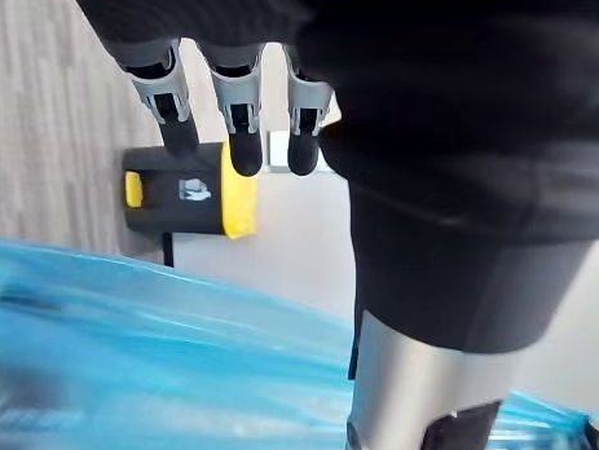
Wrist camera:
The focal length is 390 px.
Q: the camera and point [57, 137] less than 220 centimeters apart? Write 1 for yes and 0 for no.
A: 1
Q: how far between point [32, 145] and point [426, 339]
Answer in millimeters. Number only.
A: 1099
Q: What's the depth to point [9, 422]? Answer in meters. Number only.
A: 0.153
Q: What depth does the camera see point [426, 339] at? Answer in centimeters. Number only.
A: 7.3
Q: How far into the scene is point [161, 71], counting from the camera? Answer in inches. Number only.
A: 4.9
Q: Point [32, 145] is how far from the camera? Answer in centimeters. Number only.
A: 94.1
